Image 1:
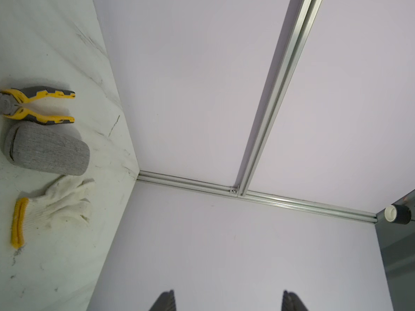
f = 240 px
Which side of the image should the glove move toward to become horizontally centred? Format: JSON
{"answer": "right"}
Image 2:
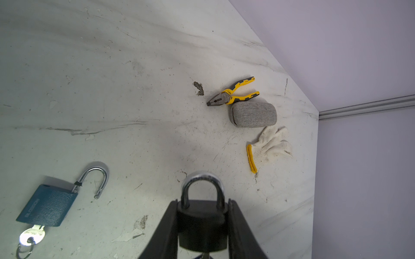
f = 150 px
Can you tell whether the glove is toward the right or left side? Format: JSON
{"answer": "right"}
